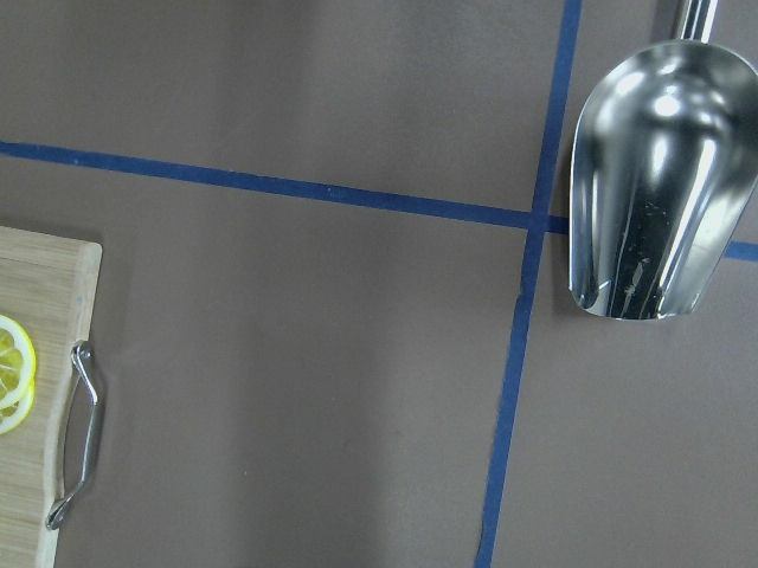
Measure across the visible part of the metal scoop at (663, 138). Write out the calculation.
True size ~ 14.4 cm
Endpoints: (663, 42), (663, 318)
Size in the image = 318 - 42 = 276 px
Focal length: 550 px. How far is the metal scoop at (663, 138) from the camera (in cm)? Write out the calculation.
Depth = focal length * true size / size in the image = 550 * 14.4 / 276 = 28.7 cm
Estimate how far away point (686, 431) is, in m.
0.32
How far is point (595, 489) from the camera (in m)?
0.33
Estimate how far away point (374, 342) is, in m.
0.33
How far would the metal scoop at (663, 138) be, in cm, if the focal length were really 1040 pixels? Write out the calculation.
Depth = focal length * true size / size in the image = 1040 * 14.4 / 276 = 54.3 cm
